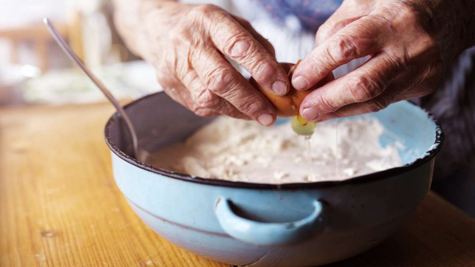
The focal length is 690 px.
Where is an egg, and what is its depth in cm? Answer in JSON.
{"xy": [293, 94], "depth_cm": 56.7}
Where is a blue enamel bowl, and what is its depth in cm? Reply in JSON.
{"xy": [271, 206], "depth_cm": 47.6}
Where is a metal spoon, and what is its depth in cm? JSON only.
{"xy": [95, 81], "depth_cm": 63.0}
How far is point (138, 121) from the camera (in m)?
0.685
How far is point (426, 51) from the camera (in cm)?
52.7
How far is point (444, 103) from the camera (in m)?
0.776
